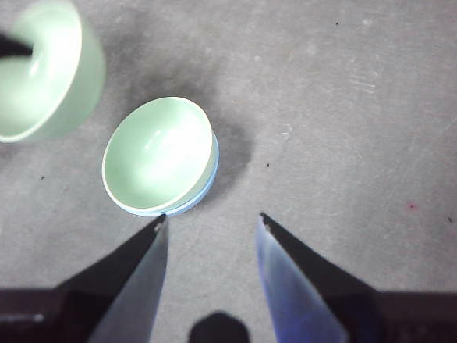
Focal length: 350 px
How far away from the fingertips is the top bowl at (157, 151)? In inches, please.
The gap is 12.3 in.
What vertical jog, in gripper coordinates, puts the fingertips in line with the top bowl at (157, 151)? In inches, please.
Move 3.3 in down.
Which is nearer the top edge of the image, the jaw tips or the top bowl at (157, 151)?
The top bowl at (157, 151) is closer to the top edge than the jaw tips.
